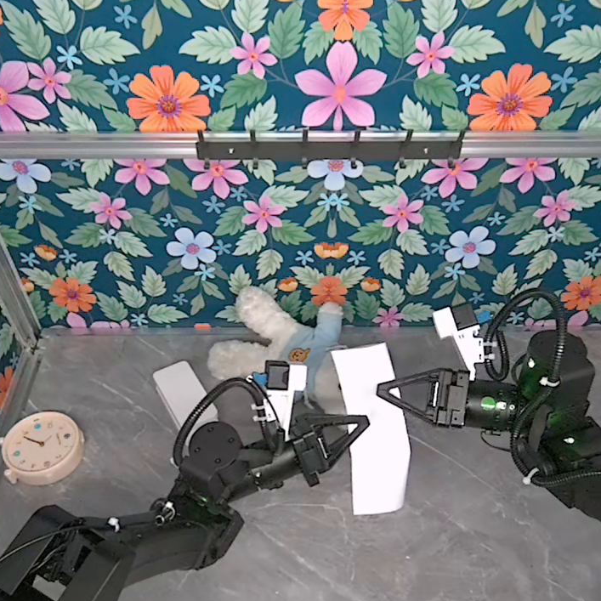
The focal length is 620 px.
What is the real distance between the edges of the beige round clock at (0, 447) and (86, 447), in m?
0.143
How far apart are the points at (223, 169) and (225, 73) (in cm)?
15.3
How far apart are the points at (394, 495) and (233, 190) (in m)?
0.573
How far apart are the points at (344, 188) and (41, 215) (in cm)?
51.5
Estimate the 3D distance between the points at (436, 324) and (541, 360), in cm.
13.6
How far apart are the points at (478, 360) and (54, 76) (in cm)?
70.5
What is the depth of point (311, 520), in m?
0.974
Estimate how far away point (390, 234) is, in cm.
109.7
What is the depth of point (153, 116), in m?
0.927
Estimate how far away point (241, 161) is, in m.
0.989
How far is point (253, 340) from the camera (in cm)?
112.9
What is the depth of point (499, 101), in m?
0.915
